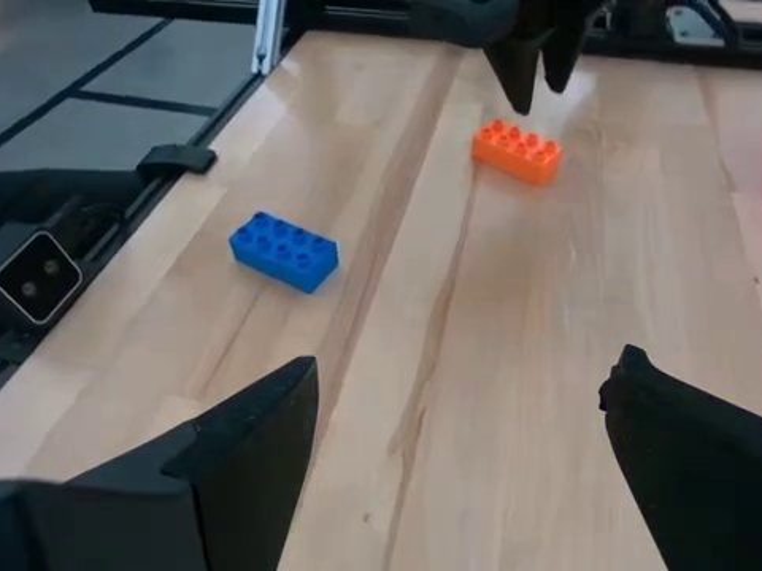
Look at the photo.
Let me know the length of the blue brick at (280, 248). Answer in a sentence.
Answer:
That's around 6.7 centimetres.
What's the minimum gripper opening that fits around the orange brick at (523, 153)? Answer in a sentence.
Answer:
That'd be about 3.2 centimetres.
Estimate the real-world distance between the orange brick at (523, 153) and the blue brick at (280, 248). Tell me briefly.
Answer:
Close to 18.8 centimetres.
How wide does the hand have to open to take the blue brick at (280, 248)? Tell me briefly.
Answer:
Maybe 3.6 centimetres.
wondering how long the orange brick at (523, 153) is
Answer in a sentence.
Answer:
I make the orange brick at (523, 153) about 6.7 centimetres.
